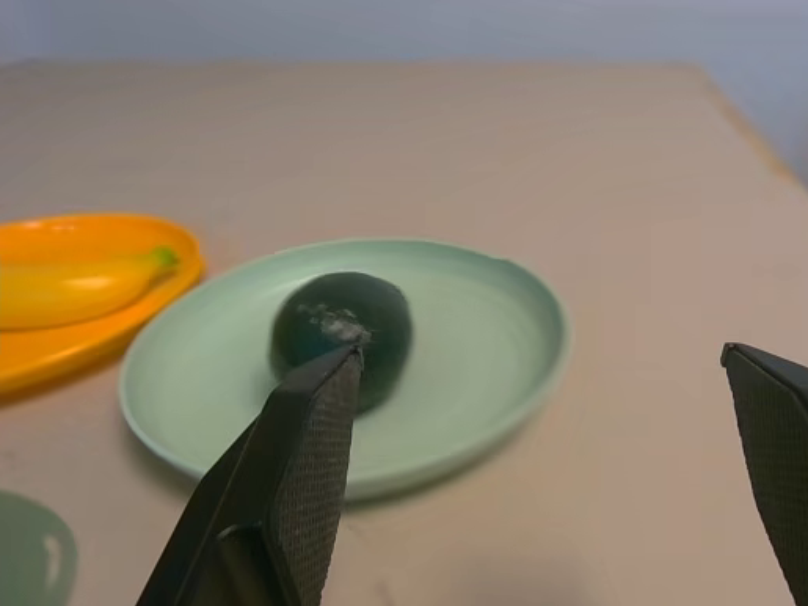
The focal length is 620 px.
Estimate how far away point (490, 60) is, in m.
0.900
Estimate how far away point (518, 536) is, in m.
0.216
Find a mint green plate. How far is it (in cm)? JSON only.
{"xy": [491, 330], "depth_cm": 30.5}
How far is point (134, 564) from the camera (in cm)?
21.2
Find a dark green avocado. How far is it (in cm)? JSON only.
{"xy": [341, 310], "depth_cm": 24.1}
